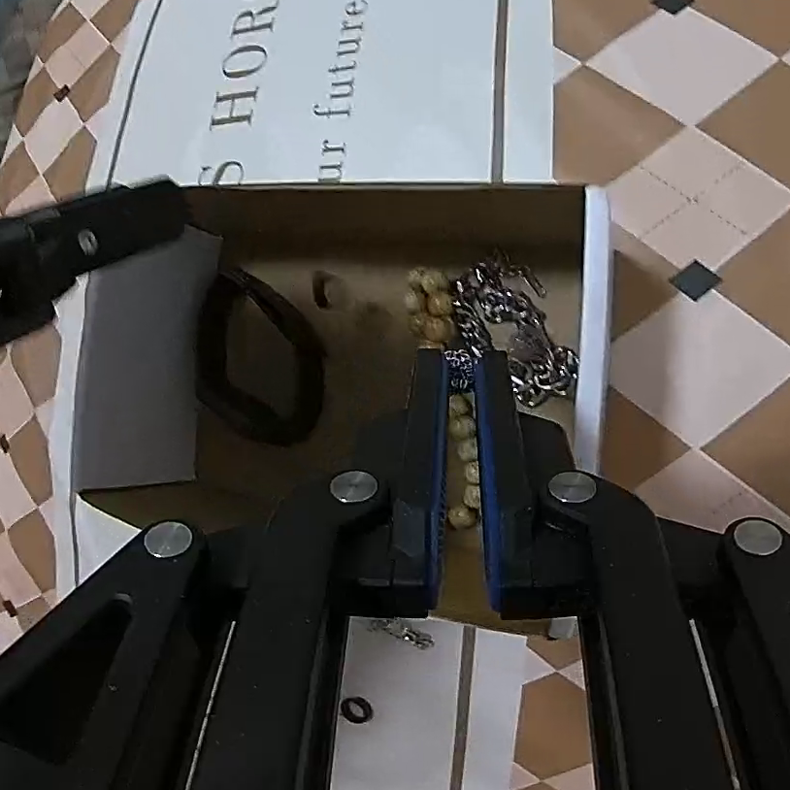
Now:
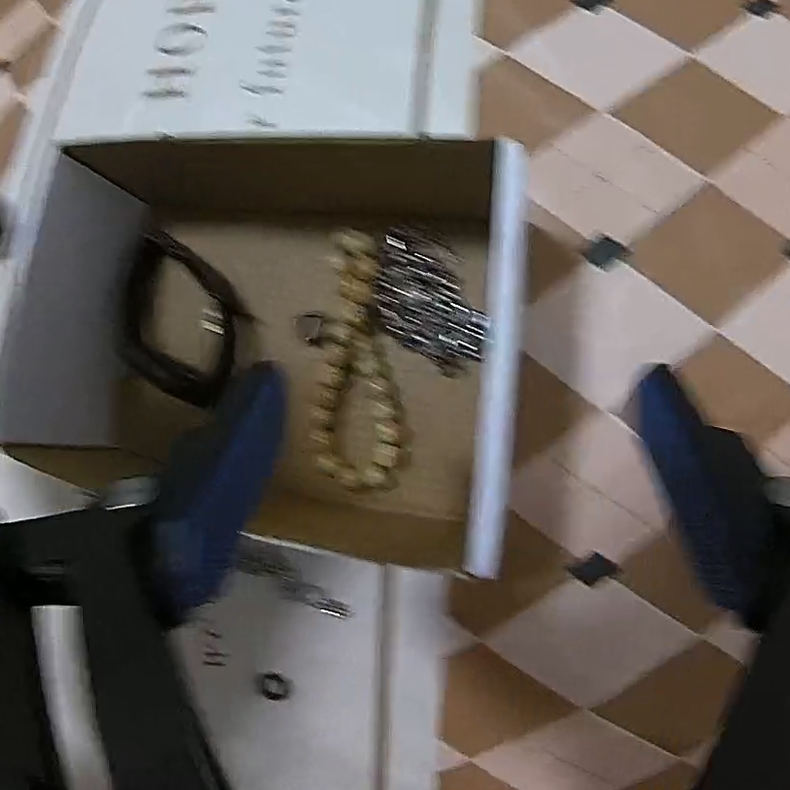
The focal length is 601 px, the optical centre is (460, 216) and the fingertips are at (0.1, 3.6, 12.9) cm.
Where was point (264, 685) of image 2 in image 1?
[349, 708]
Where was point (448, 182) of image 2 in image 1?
[529, 221]
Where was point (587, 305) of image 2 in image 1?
[678, 337]
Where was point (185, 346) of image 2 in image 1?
[261, 386]
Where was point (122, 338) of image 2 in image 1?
[197, 377]
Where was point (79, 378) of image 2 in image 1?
[158, 415]
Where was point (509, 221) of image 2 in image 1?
[597, 268]
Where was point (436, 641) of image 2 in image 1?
[515, 670]
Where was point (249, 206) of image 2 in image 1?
[326, 238]
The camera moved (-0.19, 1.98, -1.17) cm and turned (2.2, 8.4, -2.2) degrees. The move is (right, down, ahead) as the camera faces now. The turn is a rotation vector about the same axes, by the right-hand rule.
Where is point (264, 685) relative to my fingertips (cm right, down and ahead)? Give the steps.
Same point in image 1: (349, 708)
Lens distortion: too large to triangulate
Depth by eye: about 18.0 cm
Right of the camera: about -8.0 cm
Down from the camera: about 19.2 cm
From the fingertips = (right, down, depth) - fingertips = (-8.0, 19.2, 18.0) - (0.1, 3.6, 12.9) = (-8.1, 15.6, 5.1) cm
If I closed now, would that point be between the fingertips? no
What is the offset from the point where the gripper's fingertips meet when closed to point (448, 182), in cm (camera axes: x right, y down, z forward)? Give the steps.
Same point in image 1: (529, 221)
Lens distortion: small
Corrected for the turn = (529, 221) rotated by (-2.2, -8.4, 2.2) degrees = (440, 245)
Parallax in y = 245 - 182 = 63 px
Pixels from centre = 245 - 216 = 29 px
Depth = (focal length * move down - pixels from centre * move ahead) / parallax = (601 * 1.98 - 29 * (-1.17)) / 63 = (1189.98 - (-33.93)) / 63 = 1223.91 / 63 = 19.4 cm
Right of the camera = (x - centre x) * depth / focal length = (448 - 460) * 19.4 / 601 = -0.4 cm
Down from the camera = (y - centre y) * depth / focal length = (182 - 216) * 19.4 / 601 = -1.1 cm
From the fingertips = (right, down, depth) - fingertips = (-0.4, -1.1, 19.4) - (0.1, 3.6, 12.9) = (-0.5, -4.7, 6.5) cm
If I closed now, would that point be between the fingertips? no
